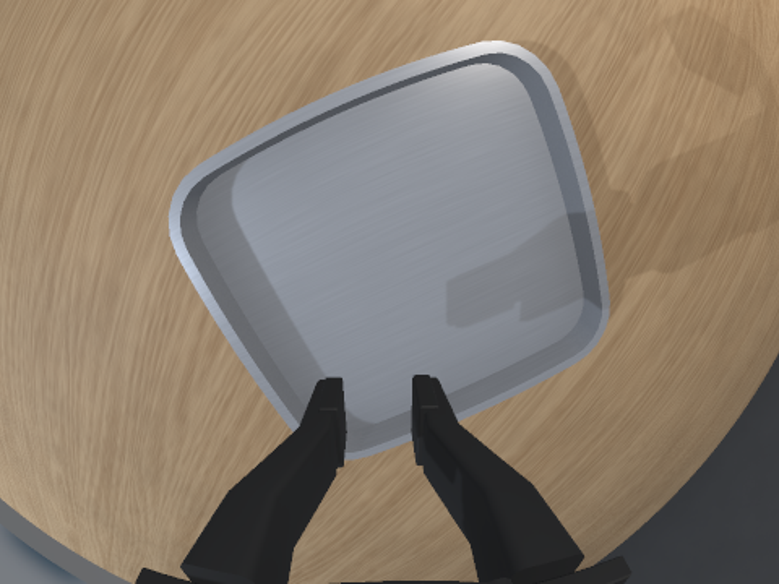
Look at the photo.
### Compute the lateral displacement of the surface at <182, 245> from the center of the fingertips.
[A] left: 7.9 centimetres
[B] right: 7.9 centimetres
[A]

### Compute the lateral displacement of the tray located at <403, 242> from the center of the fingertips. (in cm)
right: 1.2 centimetres

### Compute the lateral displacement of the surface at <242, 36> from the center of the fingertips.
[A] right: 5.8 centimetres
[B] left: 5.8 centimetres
[B]

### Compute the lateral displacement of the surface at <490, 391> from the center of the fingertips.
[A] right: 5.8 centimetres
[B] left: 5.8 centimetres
[A]

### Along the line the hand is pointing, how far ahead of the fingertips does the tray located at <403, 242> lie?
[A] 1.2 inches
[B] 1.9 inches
[B]

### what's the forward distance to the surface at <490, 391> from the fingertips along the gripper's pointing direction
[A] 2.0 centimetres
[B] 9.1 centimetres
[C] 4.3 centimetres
[C]

